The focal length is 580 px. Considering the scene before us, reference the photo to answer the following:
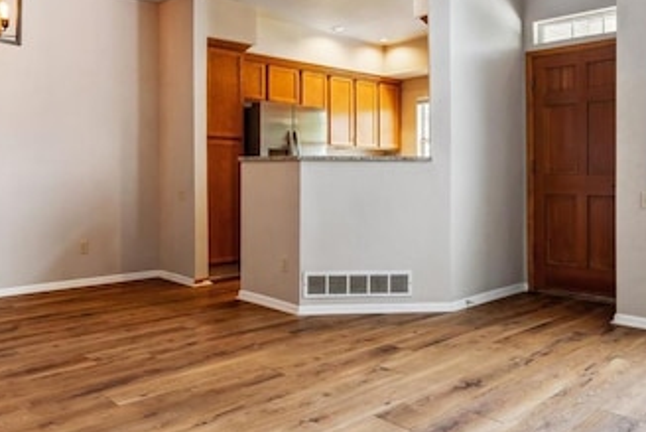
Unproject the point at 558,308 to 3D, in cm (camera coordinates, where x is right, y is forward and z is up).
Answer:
(187, 441, -74)

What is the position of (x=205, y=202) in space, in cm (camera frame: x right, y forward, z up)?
(-110, 604, 15)

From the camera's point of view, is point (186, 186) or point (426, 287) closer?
point (426, 287)

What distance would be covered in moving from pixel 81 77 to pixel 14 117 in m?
0.68

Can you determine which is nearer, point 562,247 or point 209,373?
point 209,373

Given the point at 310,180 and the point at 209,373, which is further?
the point at 310,180

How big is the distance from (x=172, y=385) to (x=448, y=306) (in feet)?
7.04

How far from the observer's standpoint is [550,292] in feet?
16.3

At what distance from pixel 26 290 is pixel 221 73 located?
8.75 feet

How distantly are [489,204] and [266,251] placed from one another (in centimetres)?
189

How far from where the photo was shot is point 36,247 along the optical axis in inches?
231

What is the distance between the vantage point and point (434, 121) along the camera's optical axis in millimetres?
4448

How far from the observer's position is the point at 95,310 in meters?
5.05

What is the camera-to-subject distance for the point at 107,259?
628 cm

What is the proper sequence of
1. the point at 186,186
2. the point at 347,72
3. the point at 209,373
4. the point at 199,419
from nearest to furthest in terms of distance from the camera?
the point at 199,419
the point at 209,373
the point at 186,186
the point at 347,72

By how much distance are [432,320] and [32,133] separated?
4.01 meters

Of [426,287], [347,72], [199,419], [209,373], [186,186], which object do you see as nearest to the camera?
[199,419]

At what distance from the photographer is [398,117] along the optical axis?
836cm

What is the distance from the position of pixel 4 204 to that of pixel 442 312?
3.94 metres

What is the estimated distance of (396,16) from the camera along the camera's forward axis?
6.46 m

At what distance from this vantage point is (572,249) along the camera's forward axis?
15.9ft

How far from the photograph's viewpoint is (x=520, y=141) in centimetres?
507

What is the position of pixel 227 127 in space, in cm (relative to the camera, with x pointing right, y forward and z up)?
(-95, 631, 93)
